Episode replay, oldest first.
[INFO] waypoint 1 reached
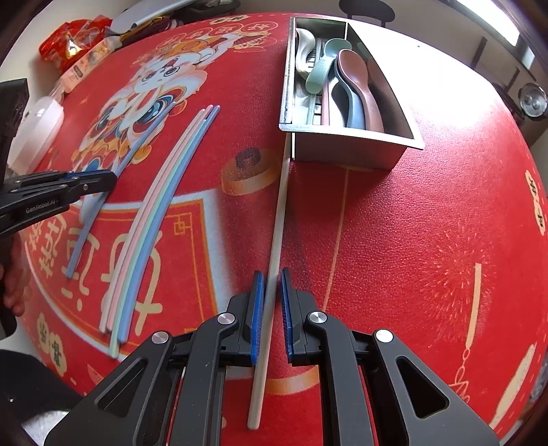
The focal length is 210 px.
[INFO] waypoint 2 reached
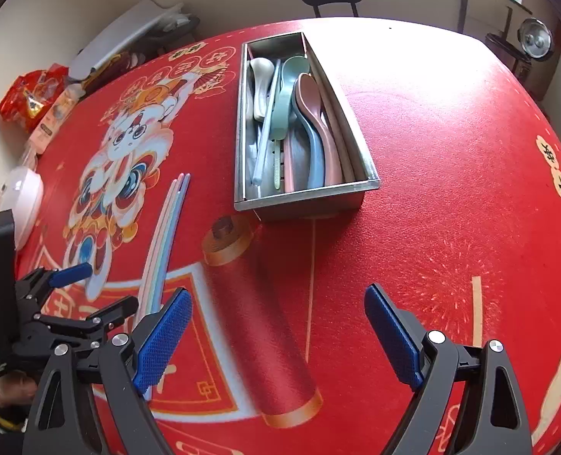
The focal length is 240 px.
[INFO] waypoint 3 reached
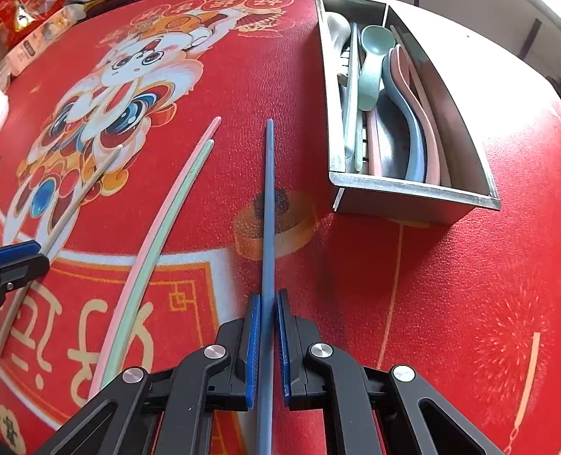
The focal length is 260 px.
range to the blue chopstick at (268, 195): 0.147 metres.
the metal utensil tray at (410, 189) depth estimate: 0.104 metres.
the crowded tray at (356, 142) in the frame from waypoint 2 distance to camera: 0.156 metres.
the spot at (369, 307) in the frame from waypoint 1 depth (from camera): 0.116 metres.
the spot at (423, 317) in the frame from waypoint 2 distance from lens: 0.138 metres.
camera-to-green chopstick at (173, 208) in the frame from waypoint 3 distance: 0.144 metres.
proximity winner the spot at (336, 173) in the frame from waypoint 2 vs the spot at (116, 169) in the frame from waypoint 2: The spot at (336, 173) in the frame from waypoint 2.
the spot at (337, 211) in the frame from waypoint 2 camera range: 0.182 metres.
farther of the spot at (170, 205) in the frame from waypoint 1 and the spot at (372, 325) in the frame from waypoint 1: The spot at (170, 205) in the frame from waypoint 1.
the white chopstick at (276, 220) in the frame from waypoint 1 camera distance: 0.139 metres.
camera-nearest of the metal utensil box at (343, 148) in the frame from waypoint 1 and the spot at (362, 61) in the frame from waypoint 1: The metal utensil box at (343, 148) in the frame from waypoint 1.
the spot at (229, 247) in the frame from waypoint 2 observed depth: 0.190 metres.
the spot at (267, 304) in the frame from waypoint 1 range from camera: 0.118 metres.
